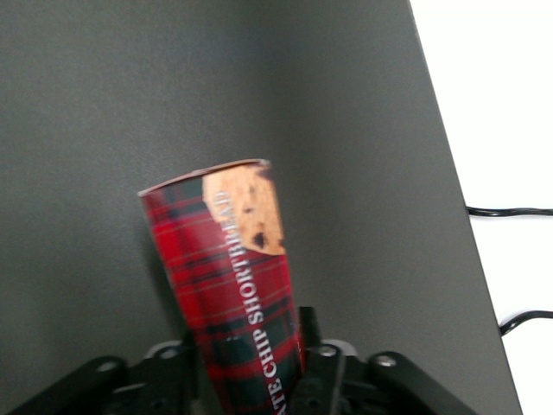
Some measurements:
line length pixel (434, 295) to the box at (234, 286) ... 18.2 cm
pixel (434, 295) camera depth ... 24.0 cm
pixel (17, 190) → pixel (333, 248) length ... 17.2 cm
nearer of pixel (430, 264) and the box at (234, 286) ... The box at (234, 286)
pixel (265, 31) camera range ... 20.6 cm
